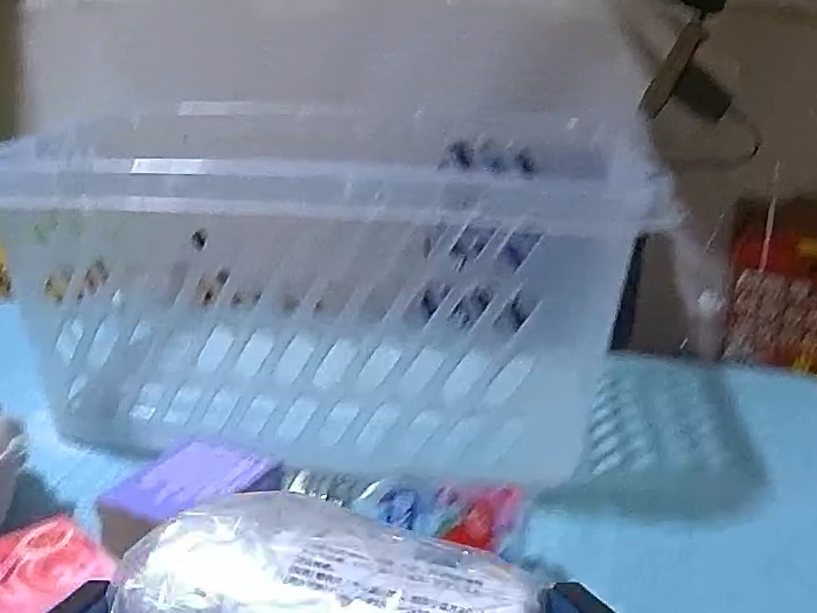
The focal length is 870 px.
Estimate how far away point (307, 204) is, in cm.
28.3
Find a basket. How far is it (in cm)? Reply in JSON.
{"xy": [308, 288], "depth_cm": 31.1}
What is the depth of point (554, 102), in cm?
101.7
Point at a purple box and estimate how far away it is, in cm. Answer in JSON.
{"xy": [159, 488], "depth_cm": 27.2}
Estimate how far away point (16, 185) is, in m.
0.31
